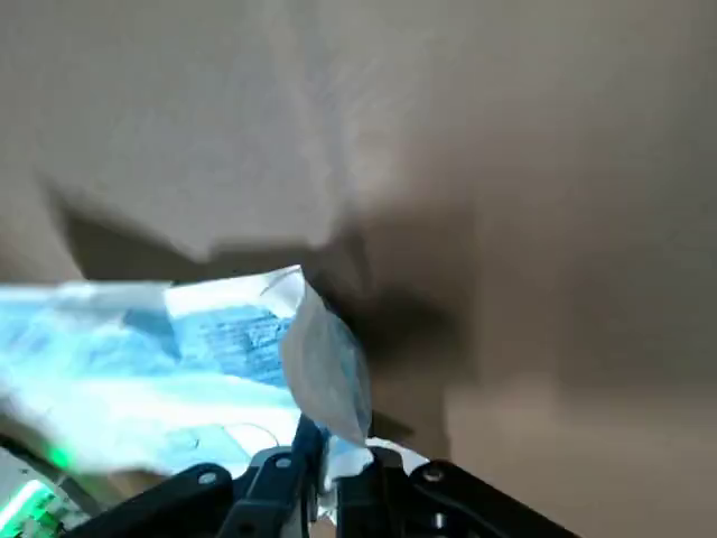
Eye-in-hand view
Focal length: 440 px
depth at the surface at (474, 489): 9.6 cm
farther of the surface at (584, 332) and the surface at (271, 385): the surface at (271, 385)
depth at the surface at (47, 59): 13.5 cm
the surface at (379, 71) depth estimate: 9.5 cm
